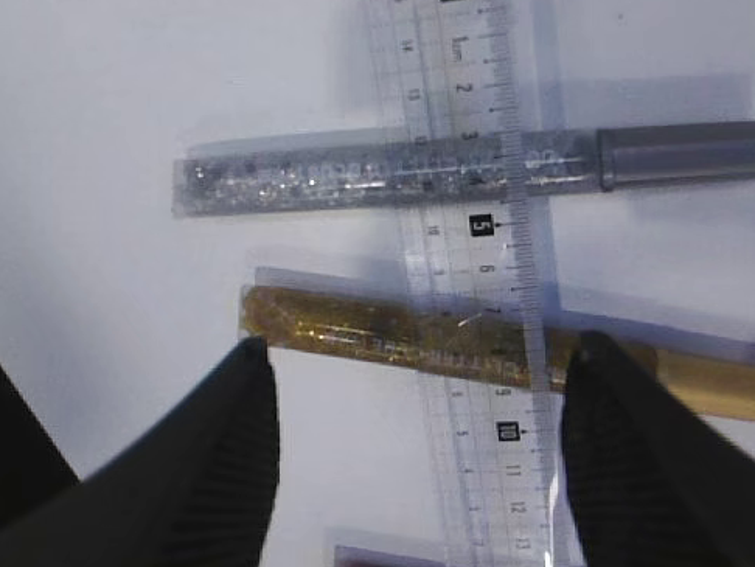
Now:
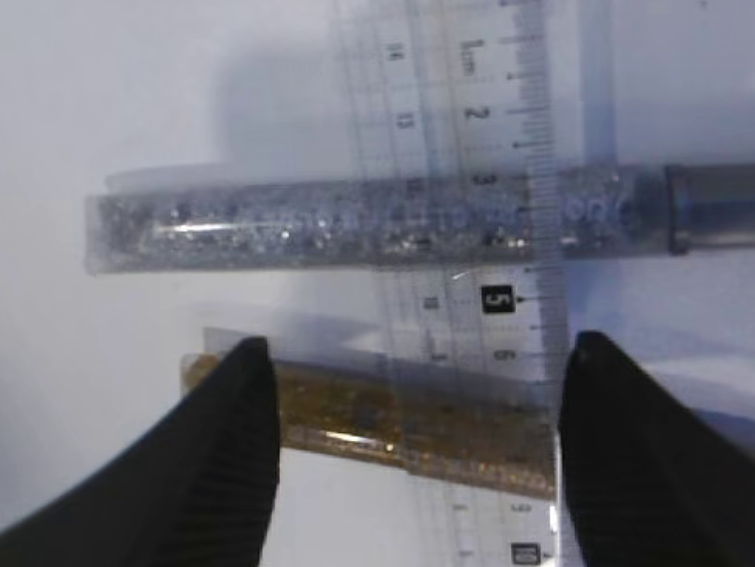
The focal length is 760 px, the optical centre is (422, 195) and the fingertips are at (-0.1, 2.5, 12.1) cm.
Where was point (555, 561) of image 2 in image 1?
[530, 436]
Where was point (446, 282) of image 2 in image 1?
[444, 214]
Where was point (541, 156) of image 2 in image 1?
[509, 117]
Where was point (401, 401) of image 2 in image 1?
[410, 311]
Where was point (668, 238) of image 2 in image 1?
[599, 178]
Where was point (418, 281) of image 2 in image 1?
[424, 214]
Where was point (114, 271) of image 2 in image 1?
[195, 215]
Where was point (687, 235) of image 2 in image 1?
[612, 176]
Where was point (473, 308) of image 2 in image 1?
[463, 233]
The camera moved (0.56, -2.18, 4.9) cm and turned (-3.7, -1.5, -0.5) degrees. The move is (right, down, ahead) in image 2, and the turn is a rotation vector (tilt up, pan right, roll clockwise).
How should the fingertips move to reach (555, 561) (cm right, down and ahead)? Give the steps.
In image 1: (530, 436)
Lens distortion: small
Without the rotation = (530, 436) rotated by (3.7, 1.5, 0.5) degrees = (546, 385)
Shift in y = 385 − 561 = -176 px
Pixels from centre = 385 − 195 = 190 px
Depth = (focal length × move down − pixels from centre × move ahead) / shift = (760 × (-2.18) − 190 × 4.9) / (-176) = (-1656.8 − 931) / (-176) = -2587.8 / (-176) = 14.7 cm
Right of the camera = (x − centre x) × depth / focal length = (555 − 422) × 14.7 / 760 = 2.6 cm
Down from the camera = (y − centre y) × depth / focal length = (561 − 195) × 14.7 / 760 = 7.1 cm
Offset = (right, down, depth) − fingertips = (2.6, 7.1, 14.7) − (-0.1, 2.5, 12.1) = (2.7, 4.6, 2.6) cm
Would the fingertips close on that exact spot? no
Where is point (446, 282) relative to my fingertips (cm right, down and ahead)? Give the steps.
In image 1: (444, 214)
Lens distortion: small
Without the rotation = (444, 214) rotated by (3.7, 1.5, 0.5) degrees = (464, 165)
Shift in y = 165 − 282 = -117 px
Pixels from centre = 165 − 195 = -30 px
Depth = (focal length × move down − pixels from centre × move ahead) / shift = (760 × (-2.18) − (-30) × 4.9) / (-117) = (-1656.8 − (-147)) / (-117) = -1509.8 / (-117) = 12.9 cm
Right of the camera = (x − centre x) × depth / focal length = (446 − 422) × 12.9 / 760 = 0.4 cm
Down from the camera = (y − centre y) × depth / focal length = (282 − 195) × 12.9 / 760 = 1.5 cm
Offset = (right, down, depth) − fingertips = (0.4, 1.5, 12.9) − (-0.1, 2.5, 12.1) = (0.5, -1.0, 0.8) cm
Would the fingertips close on that exact spot? maybe
